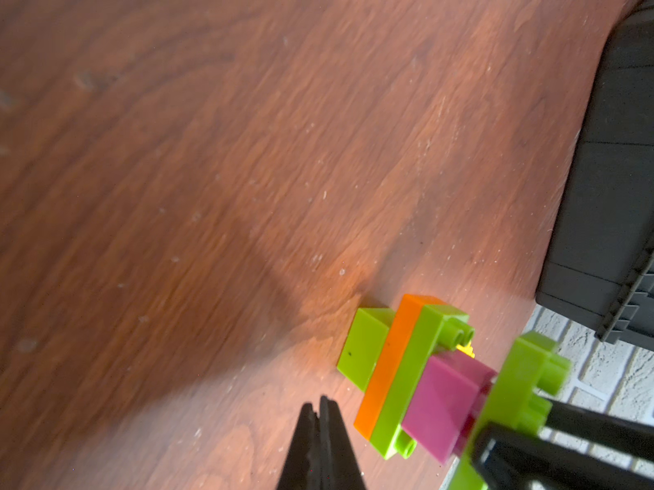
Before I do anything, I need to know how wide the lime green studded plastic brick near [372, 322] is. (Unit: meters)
0.017 m
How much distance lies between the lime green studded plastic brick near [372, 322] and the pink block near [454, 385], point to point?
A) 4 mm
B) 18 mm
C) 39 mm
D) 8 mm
C)
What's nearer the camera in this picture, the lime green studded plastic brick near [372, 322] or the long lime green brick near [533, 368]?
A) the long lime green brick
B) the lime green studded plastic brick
A)
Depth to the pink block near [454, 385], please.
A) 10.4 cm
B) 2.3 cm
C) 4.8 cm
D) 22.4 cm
A)
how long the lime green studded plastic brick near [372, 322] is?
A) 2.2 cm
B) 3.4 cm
B)
